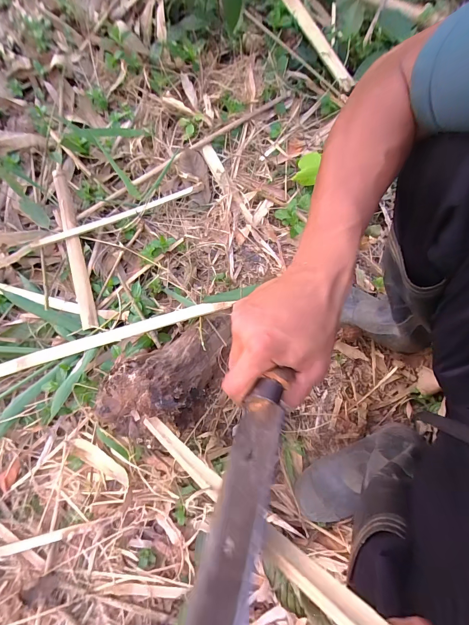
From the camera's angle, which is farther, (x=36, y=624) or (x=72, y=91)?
(x=72, y=91)

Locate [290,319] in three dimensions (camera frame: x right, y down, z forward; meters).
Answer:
(0.044, 0.005, 0.228)

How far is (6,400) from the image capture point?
0.65 m

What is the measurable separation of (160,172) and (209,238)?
0.745 feet

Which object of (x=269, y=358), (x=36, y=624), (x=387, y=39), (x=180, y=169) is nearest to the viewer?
(x=269, y=358)

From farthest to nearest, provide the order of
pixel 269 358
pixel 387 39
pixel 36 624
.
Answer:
pixel 387 39
pixel 36 624
pixel 269 358

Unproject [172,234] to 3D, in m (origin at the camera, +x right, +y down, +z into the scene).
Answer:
(-0.152, -0.192, 0.723)

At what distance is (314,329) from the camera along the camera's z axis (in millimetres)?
230

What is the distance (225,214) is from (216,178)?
0.383 ft

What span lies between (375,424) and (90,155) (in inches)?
37.78

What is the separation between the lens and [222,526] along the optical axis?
19.1cm

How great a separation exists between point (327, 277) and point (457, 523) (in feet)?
1.23

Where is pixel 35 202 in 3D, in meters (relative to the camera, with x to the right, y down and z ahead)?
(-0.494, -0.273, 0.733)

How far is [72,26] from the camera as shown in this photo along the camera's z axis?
0.89 metres

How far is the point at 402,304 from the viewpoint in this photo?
489 millimetres

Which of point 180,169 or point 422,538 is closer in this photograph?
point 422,538

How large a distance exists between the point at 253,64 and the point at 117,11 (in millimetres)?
510

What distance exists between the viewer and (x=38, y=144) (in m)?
0.79

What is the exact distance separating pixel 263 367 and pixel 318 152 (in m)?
0.71

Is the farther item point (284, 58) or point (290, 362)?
point (284, 58)

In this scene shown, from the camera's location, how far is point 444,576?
1.087 ft

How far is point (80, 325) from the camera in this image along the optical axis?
64.9cm

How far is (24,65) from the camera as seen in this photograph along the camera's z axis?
0.86 metres
